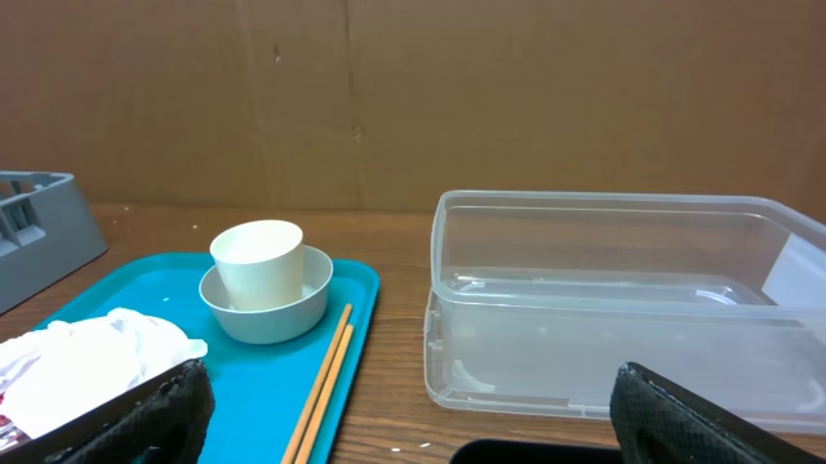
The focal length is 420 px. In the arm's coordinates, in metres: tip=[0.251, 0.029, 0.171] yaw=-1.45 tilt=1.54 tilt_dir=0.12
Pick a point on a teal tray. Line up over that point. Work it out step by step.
Teal tray: at (262, 374)
Going straight down, the gripper lands: below the picture
Gap right in the picture ≈ -0.124 m
Gap up in the picture ≈ 0.184 m
Picture right, in the arm's axes = (cos(yaw), sin(yaw)) = (cos(-1.45), sin(-1.45)) = (0.121, -0.993)
Picture up, in the arm's axes = (-sin(yaw), cos(yaw)) = (0.993, 0.121)
Move = gap right · picture right + gap up · picture up = -0.124 · (0.121, -0.993) + 0.184 · (0.993, 0.121) = (0.168, 0.145) m
Target = tip + move = (0.251, 0.029) + (0.168, 0.145) = (0.419, 0.174) m
Distance to move = √(0.168² + 0.145²) = 0.222 m
Lined up before the move (within 0.02 m)? 0.222 ≥ 0.02, so no
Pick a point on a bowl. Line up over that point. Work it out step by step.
Bowl: at (276, 324)
Going straight down, the gripper lands: below the picture
Gap right in the picture ≈ -0.115 m
Gap up in the picture ≈ 0.209 m
Picture right, in the arm's axes = (cos(yaw), sin(yaw)) = (cos(-1.45), sin(-1.45)) = (0.121, -0.993)
Picture up, in the arm's axes = (-sin(yaw), cos(yaw)) = (0.993, 0.121)
Move = gap right · picture right + gap up · picture up = -0.115 · (0.121, -0.993) + 0.209 · (0.993, 0.121) = (0.194, 0.139) m
Target = tip + move = (0.251, 0.029) + (0.194, 0.139) = (0.445, 0.168) m
Distance to move = √(0.194² + 0.139²) = 0.239 m
Lined up before the move (within 0.02 m)? 0.239 ≥ 0.02, so no
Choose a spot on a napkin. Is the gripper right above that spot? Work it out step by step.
Napkin: at (75, 362)
Going straight down, the gripper lands: below the picture
Gap right in the picture ≈ -0.245 m
Gap up in the picture ≈ 0.156 m
Picture right, in the arm's axes = (cos(yaw), sin(yaw)) = (cos(-1.45), sin(-1.45)) = (0.121, -0.993)
Picture up, in the arm's axes = (-sin(yaw), cos(yaw)) = (0.993, 0.121)
Move = gap right · picture right + gap up · picture up = -0.245 · (0.121, -0.993) + 0.156 · (0.993, 0.121) = (0.125, 0.262) m
Target = tip + move = (0.251, 0.029) + (0.125, 0.262) = (0.376, 0.291) m
Distance to move = √(0.125² + 0.262²) = 0.290 m
Lined up (within 0.02 m)? 0.290 ≥ 0.02, so no
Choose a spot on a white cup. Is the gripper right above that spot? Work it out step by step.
White cup: at (256, 250)
Going straight down, the gripper lands: below the picture
Gap right in the picture ≈ -0.130 m
Gap up in the picture ≈ 0.234 m
Picture right, in the arm's axes = (cos(yaw), sin(yaw)) = (cos(-1.45), sin(-1.45)) = (0.121, -0.993)
Picture up, in the arm's axes = (-sin(yaw), cos(yaw)) = (0.993, 0.121)
Move = gap right · picture right + gap up · picture up = -0.130 · (0.121, -0.993) + 0.234 · (0.993, 0.121) = (0.217, 0.157) m
Target = tip + move = (0.251, 0.029) + (0.217, 0.157) = (0.468, 0.186) m
Distance to move = √(0.217² + 0.157²) = 0.268 m
Lined up (within 0.02 m)? 0.268 ≥ 0.02, so no
